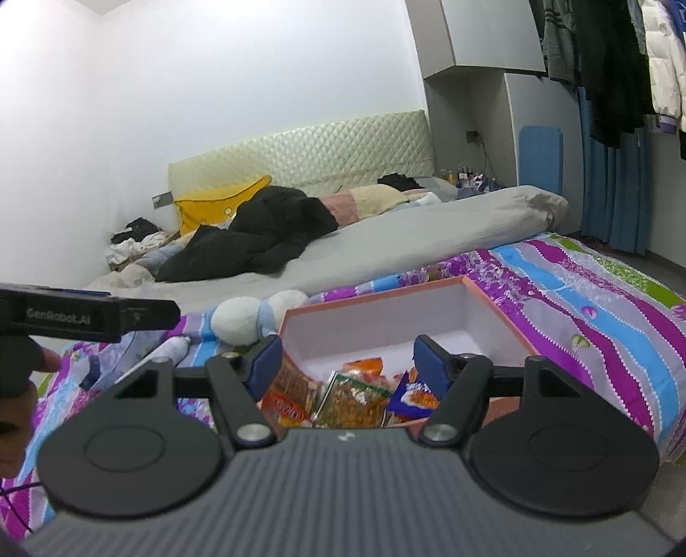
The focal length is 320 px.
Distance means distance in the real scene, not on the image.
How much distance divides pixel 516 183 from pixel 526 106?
0.525 meters

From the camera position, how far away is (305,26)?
1.741 m

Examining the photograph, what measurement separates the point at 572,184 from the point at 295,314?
227.0 cm

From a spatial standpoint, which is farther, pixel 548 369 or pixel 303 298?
pixel 303 298

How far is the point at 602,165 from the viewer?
1669 millimetres

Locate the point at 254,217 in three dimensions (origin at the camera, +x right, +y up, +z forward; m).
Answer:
(-0.329, 0.170, 1.077)

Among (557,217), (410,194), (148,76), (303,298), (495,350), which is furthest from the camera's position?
(148,76)

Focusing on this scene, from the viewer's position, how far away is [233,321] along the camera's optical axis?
617 millimetres

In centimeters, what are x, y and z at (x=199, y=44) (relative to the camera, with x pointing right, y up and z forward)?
(-105.1, 157.1, 167.1)

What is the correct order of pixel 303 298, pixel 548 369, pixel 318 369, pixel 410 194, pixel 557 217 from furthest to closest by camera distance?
1. pixel 410 194
2. pixel 557 217
3. pixel 303 298
4. pixel 318 369
5. pixel 548 369

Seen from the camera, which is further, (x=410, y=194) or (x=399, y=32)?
(x=399, y=32)

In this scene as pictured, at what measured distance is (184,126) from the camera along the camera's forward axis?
1843 millimetres

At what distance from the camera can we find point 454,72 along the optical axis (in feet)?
5.460

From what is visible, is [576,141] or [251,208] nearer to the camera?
[251,208]

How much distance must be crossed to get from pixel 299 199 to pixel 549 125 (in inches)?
70.48

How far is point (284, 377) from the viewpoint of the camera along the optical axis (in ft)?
1.361

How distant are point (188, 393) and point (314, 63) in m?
2.264

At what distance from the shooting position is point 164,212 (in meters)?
2.009

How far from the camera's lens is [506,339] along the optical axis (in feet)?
1.314

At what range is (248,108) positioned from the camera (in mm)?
1881

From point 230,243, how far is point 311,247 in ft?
0.881

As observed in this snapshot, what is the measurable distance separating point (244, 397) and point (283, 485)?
3.1 cm

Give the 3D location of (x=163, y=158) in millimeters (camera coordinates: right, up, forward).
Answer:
(-1302, 755, 1886)
